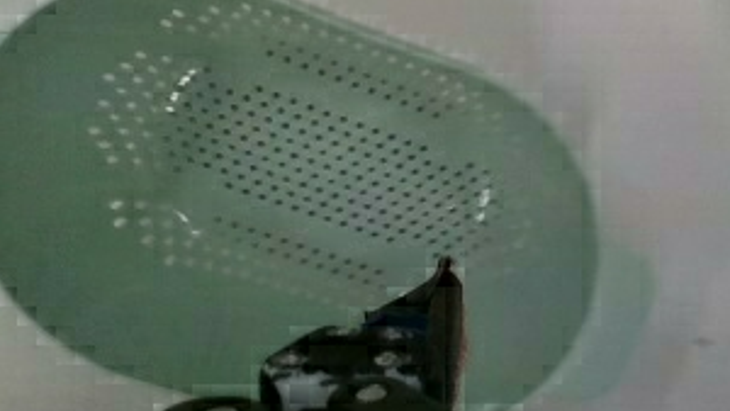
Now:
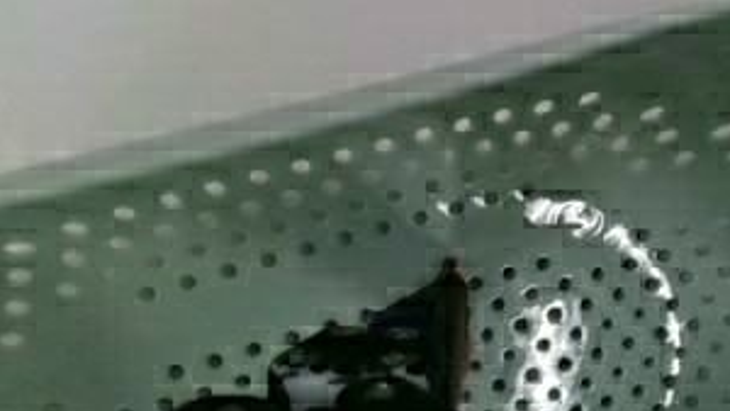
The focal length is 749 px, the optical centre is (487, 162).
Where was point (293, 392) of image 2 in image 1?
on the gripper
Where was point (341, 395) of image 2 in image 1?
on the gripper
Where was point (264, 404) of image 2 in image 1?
on the gripper
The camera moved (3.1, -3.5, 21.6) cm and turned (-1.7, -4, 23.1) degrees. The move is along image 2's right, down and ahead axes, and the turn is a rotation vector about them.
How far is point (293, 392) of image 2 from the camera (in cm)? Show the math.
Same point in image 1: it moves with the camera, so can't triangulate
Depth: about 10.8 cm
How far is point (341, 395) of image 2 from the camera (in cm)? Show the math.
Same point in image 1: it moves with the camera, so can't triangulate
Depth: about 10.5 cm
